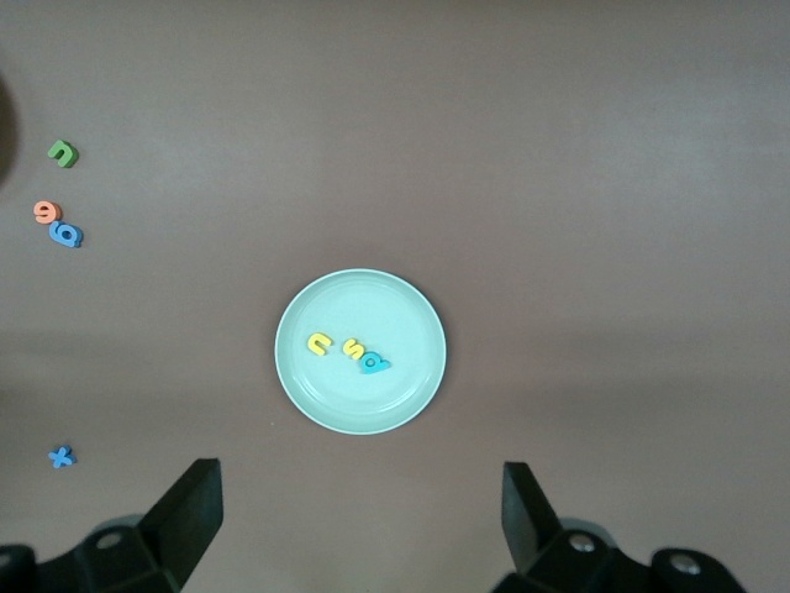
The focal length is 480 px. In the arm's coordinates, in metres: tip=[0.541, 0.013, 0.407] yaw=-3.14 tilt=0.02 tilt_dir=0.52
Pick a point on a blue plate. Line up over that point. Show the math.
Blue plate: pixel (372, 394)
Going straight down, the gripper lands at: (391, 306)
Gap right in the image ≈ -0.025 m
Gap up in the image ≈ -0.109 m
Image right, in the arm's axes = (cos(yaw), sin(yaw)) = (cos(-3.14), sin(-3.14)) = (-1.000, -0.002)
Image up, in the arm's axes = (-sin(yaw), cos(yaw)) = (0.002, -1.000)
Move = gap right * image right + gap up * image up = -0.025 * (-1.000, -0.002) + (-0.109) * (0.002, -1.000) = (0.025, 0.109) m
New position = tip + move = (0.541, 0.013) + (0.025, 0.109) = (0.566, 0.122) m
Distance to move = sqrt(0.025^2 + 0.109^2) = 0.112 m
Already lined up (within 0.02 m)? 0.112 >= 0.02, so no
